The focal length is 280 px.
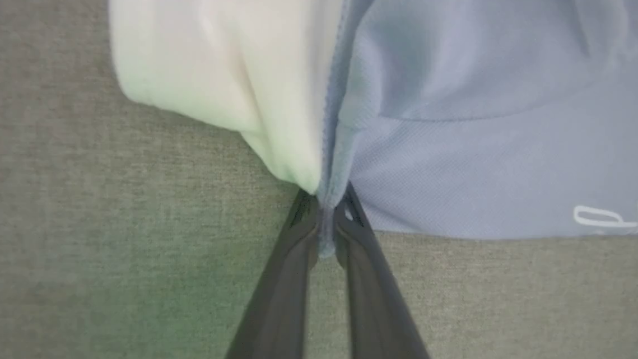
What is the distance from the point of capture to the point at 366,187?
9.6 cm

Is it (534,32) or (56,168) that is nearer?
(56,168)

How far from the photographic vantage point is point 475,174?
10.3cm

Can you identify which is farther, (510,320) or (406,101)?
(510,320)

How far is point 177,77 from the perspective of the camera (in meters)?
0.078

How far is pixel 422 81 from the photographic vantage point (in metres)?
0.090

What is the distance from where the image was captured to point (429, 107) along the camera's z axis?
96 millimetres

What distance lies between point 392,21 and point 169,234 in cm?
9.8

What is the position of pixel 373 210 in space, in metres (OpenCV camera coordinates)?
(0.020, 0.011, 0.100)

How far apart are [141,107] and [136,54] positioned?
1.5cm

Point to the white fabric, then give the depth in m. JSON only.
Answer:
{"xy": [210, 70], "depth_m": 0.079}

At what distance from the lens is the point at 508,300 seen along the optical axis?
0.118 m

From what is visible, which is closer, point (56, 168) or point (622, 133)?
point (56, 168)

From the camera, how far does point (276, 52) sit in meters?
0.082

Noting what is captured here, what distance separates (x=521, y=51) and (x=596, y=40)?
0.124 feet

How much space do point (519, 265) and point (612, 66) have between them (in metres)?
0.091

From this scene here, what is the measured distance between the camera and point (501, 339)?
120mm

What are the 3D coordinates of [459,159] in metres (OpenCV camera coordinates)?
(0.051, -0.007, 0.100)
